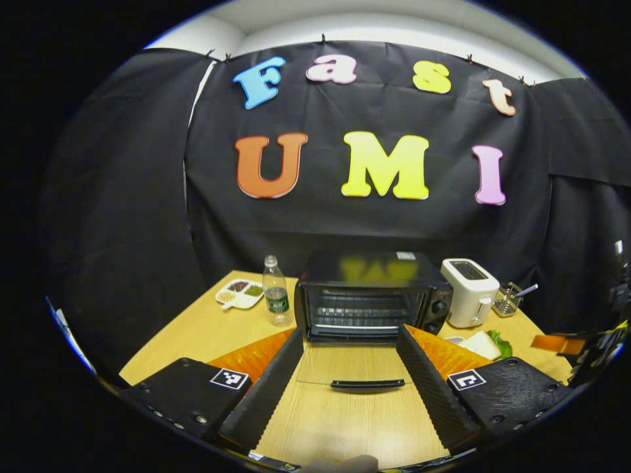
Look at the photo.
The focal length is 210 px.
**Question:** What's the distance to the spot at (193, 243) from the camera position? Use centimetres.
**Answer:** 86 cm.

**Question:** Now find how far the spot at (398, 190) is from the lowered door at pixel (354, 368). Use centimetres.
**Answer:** 70 cm.

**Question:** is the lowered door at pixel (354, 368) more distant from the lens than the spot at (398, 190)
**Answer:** No.

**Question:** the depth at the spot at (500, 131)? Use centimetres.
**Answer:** 53 cm.

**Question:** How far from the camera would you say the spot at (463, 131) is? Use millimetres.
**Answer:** 609 mm.

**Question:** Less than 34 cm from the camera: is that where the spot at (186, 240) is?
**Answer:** No.

